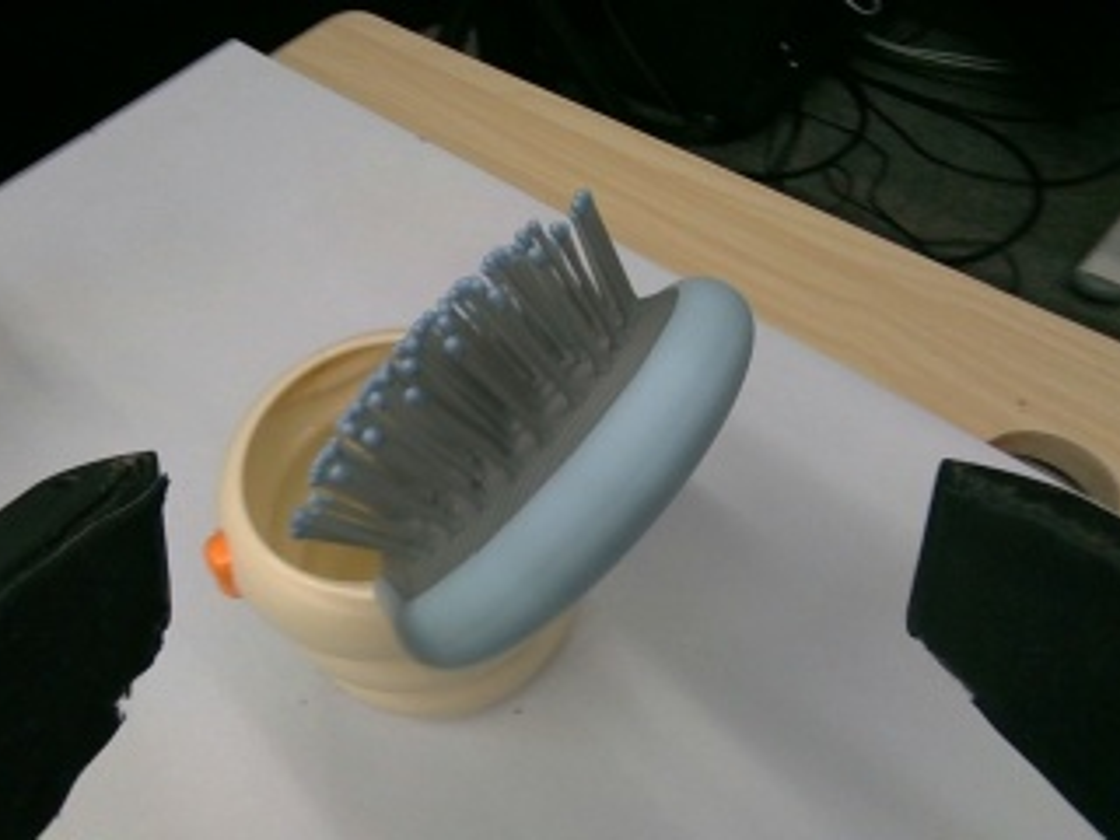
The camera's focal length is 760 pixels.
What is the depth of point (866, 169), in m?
1.346
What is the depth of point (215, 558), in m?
0.206
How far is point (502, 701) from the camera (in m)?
0.263
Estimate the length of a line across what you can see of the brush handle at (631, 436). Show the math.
Actual span ≈ 6.0 cm
Edge pixels: (415, 653), (752, 317)
Span in the image = √((752 - 415)² + (653 - 317)²) = 476 px
